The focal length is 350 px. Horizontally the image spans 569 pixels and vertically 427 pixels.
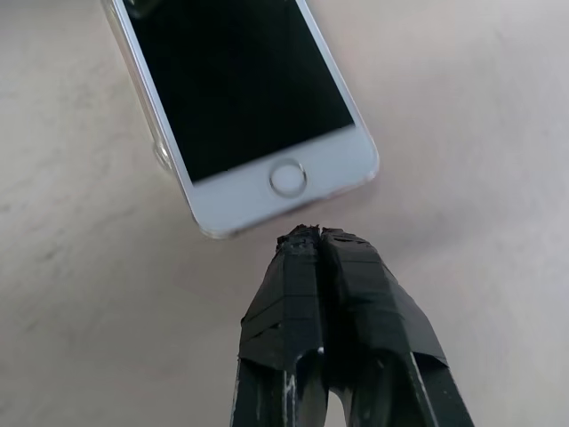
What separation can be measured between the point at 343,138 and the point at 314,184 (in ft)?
0.064

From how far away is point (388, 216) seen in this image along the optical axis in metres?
0.118

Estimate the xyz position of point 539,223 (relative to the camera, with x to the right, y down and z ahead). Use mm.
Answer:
(97, 4, 130)

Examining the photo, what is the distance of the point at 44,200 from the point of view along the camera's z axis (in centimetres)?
10.3

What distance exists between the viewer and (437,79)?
5.17 inches

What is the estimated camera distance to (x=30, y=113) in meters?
0.107

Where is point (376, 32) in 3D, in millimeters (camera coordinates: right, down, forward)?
(35, -66, 127)

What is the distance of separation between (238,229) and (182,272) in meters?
0.021

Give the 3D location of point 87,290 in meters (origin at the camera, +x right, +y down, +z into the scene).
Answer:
(-0.056, 0.022, 0.100)

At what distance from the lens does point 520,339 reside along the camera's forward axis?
11.9cm

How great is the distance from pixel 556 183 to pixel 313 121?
10.0 centimetres

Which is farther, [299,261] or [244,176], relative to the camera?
[244,176]

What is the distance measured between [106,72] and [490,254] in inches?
5.70

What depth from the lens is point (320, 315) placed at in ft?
0.207

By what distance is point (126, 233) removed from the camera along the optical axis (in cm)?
10.5

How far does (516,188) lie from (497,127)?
0.080 feet

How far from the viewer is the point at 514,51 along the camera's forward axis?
0.141 meters

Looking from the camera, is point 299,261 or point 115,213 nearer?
point 299,261

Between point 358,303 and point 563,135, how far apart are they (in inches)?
5.29

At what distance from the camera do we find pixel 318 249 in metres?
0.084
